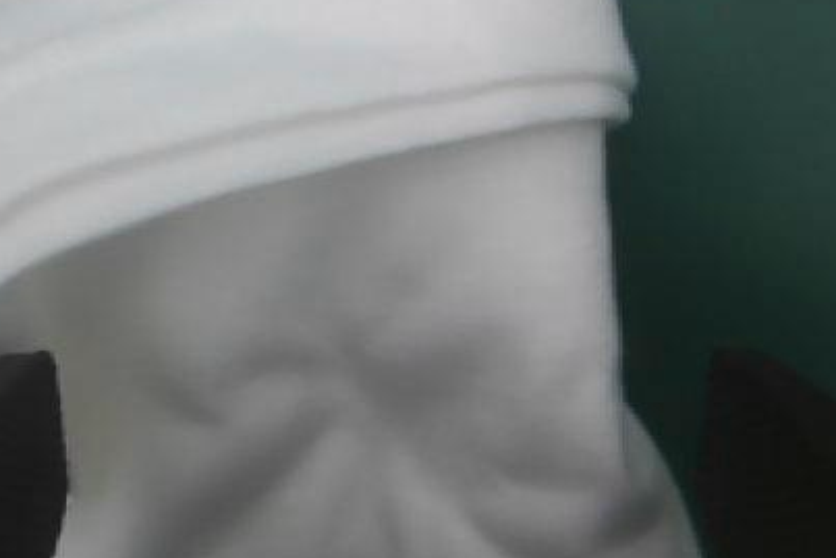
What horizontal-and-vertical displacement aligns the gripper with the T-shirt at column 305, row 142?
=> Left 0.9 cm and up 2.7 cm
Depth estimate for the T-shirt at column 305, row 142, please.
=> 13.6 cm
